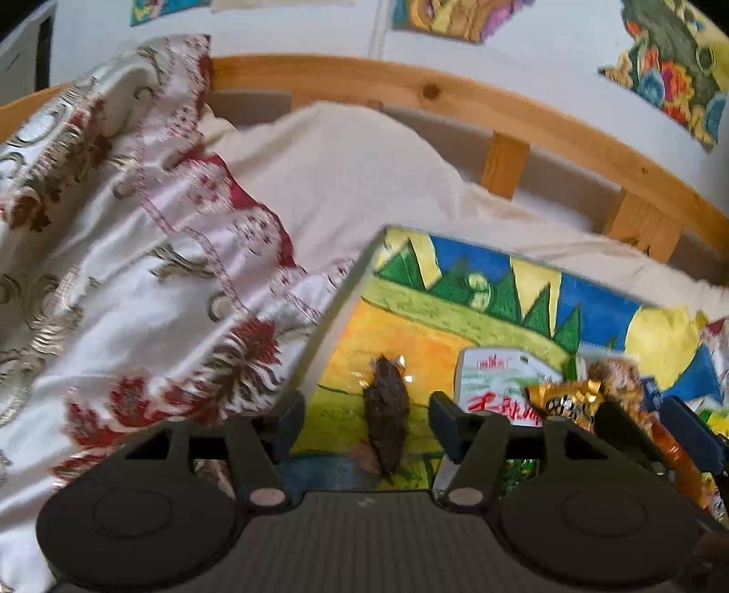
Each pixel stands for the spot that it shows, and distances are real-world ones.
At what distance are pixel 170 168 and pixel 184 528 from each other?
0.32m

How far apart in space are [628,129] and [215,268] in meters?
0.54

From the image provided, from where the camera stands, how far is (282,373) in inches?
8.60

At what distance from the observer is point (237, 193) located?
0.917 feet

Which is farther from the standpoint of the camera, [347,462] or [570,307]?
[570,307]

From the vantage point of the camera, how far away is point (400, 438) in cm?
18.8

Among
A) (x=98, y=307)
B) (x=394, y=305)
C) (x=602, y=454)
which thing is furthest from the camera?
(x=394, y=305)

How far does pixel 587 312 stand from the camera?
0.27 m

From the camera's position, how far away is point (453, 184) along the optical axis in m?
0.33

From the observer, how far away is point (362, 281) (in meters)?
0.28

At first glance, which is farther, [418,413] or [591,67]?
[591,67]

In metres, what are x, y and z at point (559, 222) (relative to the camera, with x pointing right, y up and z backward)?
(0.256, 0.125, -0.385)

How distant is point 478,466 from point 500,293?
0.780ft

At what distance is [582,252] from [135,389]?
16.32 inches

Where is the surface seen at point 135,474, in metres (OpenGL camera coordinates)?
(-0.052, -0.035, -0.056)

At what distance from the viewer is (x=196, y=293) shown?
0.734ft

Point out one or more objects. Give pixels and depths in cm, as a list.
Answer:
- cream sheet [345, 173]: 32.2 cm
- dark brown snack [387, 410]: 20.1 cm
- painted board [409, 332]: 25.4 cm
- gold wrapper [565, 397]: 18.2 cm
- red-flowered quilt [137, 283]: 19.2 cm

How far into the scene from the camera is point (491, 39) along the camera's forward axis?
0.31m
